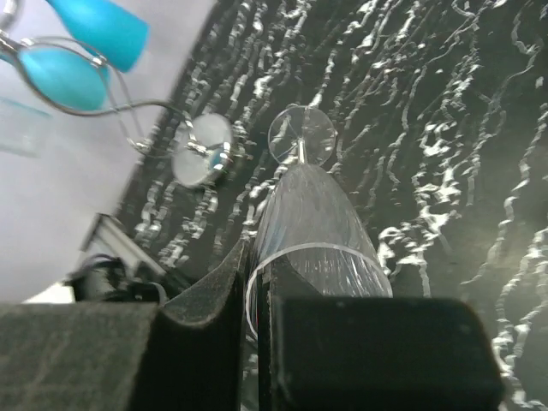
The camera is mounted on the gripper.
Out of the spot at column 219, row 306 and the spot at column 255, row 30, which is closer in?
the spot at column 219, row 306

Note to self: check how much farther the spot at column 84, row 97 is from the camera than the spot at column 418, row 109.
approx. 9.1 cm

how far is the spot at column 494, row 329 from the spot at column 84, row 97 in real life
approx. 58.4 cm

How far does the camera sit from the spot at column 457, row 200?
approx. 35.5 cm

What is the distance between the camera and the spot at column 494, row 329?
approx. 3.3 cm

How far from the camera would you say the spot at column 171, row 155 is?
approx. 67.1 cm

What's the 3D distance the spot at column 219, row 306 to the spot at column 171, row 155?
approx. 64.1 cm

